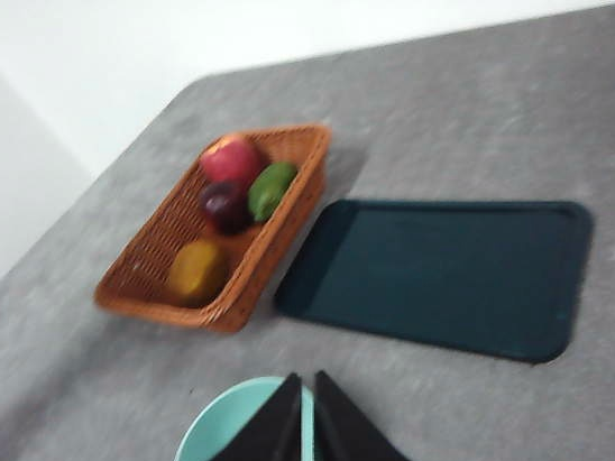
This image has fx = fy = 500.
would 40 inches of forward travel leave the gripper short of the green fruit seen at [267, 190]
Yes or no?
no
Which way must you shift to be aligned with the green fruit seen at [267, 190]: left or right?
left
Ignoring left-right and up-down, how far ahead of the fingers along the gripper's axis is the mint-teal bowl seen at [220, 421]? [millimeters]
around 218 millimeters
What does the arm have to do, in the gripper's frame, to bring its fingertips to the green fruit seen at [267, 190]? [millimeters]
left by 41 millimeters, down by 49 millimeters and forward by 442 millimeters
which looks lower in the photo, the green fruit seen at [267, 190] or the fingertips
the fingertips
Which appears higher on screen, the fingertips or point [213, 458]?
the fingertips
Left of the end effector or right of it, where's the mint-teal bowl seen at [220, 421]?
left
